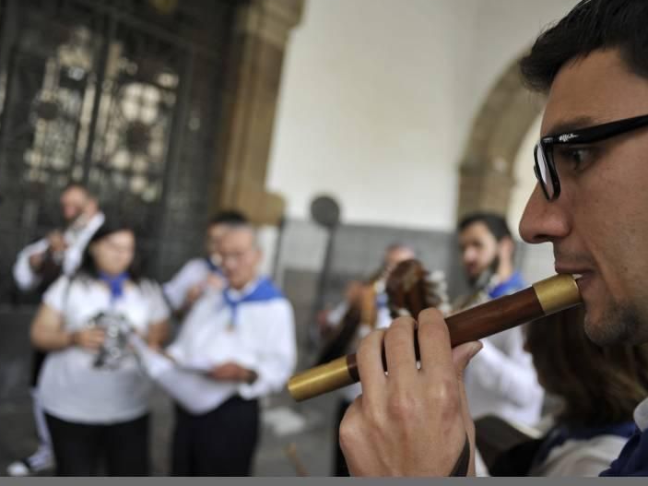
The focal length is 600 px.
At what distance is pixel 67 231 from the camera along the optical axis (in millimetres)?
4356

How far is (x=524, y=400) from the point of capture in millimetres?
2435

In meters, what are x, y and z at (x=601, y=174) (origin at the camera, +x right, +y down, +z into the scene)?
(0.33, -0.08, 0.71)

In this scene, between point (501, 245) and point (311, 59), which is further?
point (311, 59)

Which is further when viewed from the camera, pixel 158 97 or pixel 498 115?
pixel 498 115

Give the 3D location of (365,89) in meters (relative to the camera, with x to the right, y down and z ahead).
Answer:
(0.56, -2.05, 8.07)

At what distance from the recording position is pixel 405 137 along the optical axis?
889 cm

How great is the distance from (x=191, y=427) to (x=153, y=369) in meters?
0.38

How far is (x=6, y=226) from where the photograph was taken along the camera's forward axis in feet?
16.3

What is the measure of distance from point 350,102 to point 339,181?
3.38 ft

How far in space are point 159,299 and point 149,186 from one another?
2.99 meters

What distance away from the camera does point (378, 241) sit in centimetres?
687

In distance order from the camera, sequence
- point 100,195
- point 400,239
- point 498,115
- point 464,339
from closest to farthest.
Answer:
point 464,339
point 100,195
point 400,239
point 498,115

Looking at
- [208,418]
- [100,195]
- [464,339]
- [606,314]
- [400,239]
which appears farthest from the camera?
[400,239]

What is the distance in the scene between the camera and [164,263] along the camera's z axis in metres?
6.22

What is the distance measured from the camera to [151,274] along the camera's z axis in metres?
6.05

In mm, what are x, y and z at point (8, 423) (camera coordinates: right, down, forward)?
(-2339, 1342, 4538)

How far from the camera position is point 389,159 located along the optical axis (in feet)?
28.3

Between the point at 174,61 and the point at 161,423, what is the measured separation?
11.4 feet

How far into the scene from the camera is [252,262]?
3214 mm

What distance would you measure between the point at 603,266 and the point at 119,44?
18.7ft

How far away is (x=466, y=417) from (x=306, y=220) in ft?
20.2

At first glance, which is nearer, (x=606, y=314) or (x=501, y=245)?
(x=606, y=314)
